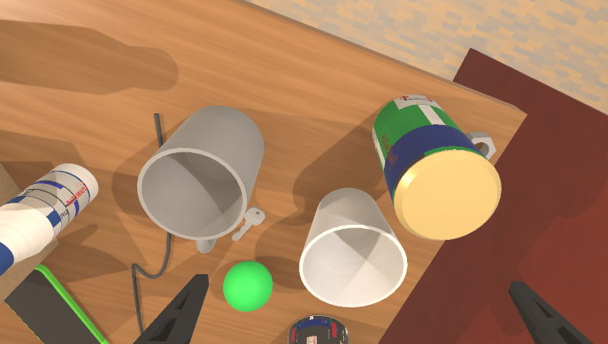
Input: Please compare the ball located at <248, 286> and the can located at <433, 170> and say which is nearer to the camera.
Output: The can.
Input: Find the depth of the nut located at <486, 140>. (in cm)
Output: 32.0 centimeters.
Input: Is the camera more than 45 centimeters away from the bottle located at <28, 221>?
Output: No.
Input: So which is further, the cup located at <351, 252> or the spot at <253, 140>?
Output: The cup located at <351, 252>.
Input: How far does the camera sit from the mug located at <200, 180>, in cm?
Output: 34.9 centimeters.
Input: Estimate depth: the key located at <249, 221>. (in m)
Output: 0.384 meters.
